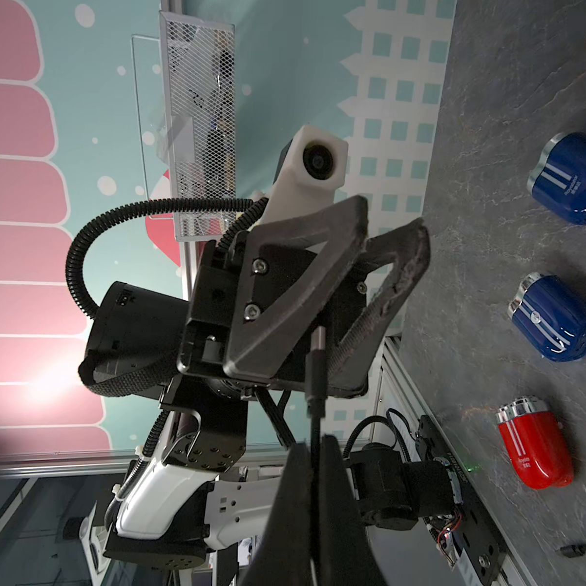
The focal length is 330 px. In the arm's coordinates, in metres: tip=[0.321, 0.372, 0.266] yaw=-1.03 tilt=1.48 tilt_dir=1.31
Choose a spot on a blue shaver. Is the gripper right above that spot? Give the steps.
Blue shaver: pixel (581, 180)
Where the gripper would land: right of the picture
Gap right in the picture ≈ -0.079 m
Gap up in the picture ≈ 0.170 m
Picture right, in the arm's axes = (cos(yaw), sin(yaw)) = (cos(-1.03), sin(-1.03)) = (0.515, -0.857)
Picture up, in the arm's axes = (-sin(yaw), cos(yaw)) = (0.857, 0.515)
Move = gap right × picture right + gap up × picture up = -0.079 × (0.515, -0.857) + 0.170 × (0.857, 0.515) = (0.105, 0.155) m
Target = tip + move = (0.321, 0.372) + (0.105, 0.155) = (0.426, 0.527) m
Length of the move = √(0.105² + 0.155²) = 0.187 m
Lined up (within 0.02 m)? 0.187 ≥ 0.02, so no
